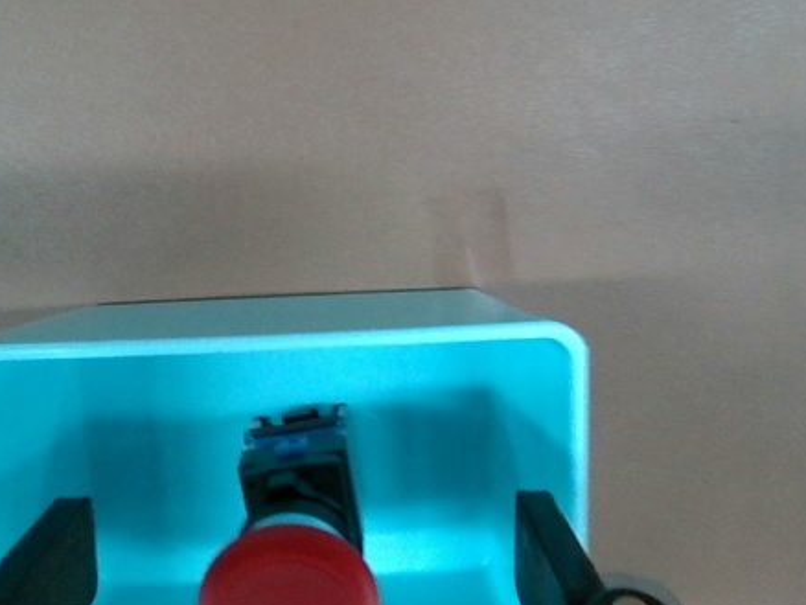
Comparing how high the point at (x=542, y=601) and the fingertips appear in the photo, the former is lower.
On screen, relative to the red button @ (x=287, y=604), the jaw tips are higher.
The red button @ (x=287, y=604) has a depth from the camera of 15 centimeters.
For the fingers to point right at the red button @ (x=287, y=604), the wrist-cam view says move down.
